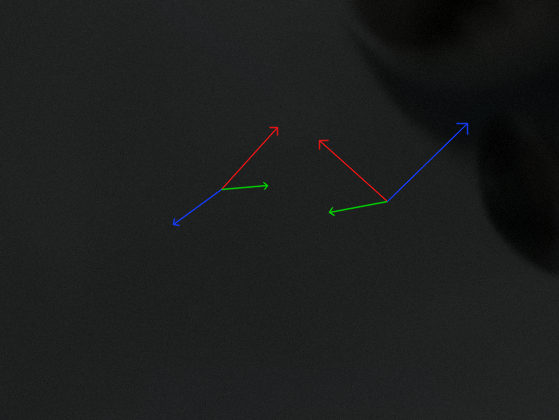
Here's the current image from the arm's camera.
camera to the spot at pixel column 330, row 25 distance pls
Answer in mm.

459

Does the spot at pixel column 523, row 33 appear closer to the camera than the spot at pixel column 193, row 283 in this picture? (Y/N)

Y

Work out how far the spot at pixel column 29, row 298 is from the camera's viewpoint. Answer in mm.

490

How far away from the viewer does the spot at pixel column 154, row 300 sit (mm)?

466

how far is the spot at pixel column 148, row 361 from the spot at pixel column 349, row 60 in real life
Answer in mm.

134

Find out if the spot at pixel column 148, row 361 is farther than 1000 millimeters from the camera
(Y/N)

N

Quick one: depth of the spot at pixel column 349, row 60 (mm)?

453

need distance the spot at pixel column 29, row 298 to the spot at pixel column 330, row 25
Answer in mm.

159

